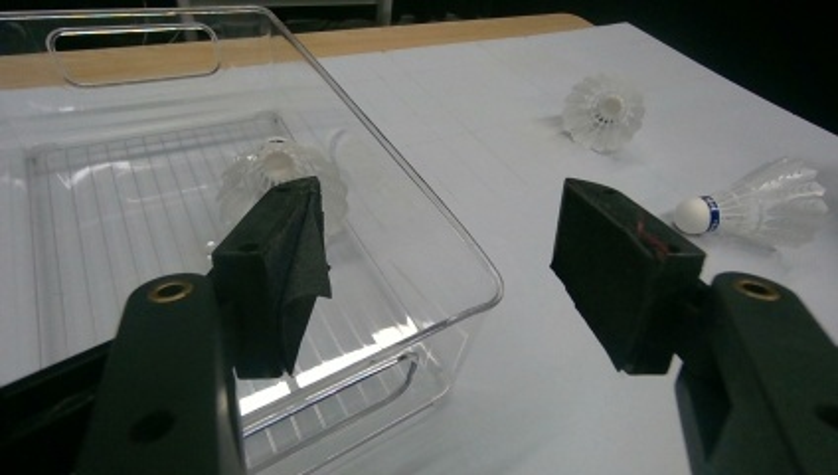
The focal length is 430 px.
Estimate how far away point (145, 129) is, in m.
0.292
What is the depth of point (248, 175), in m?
0.242
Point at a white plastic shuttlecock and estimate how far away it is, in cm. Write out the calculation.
Position in the image: (769, 210)
Opposite edges: (738, 181), (766, 244)
Span in pixels = √((766 - 738)² + (244 - 181)²) = 69 px
True span ≈ 4.8 cm
Depth = focal length × true span / span in pixels = 430 × 4.8 / 69 = 29.9 cm
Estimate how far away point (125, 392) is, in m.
0.054
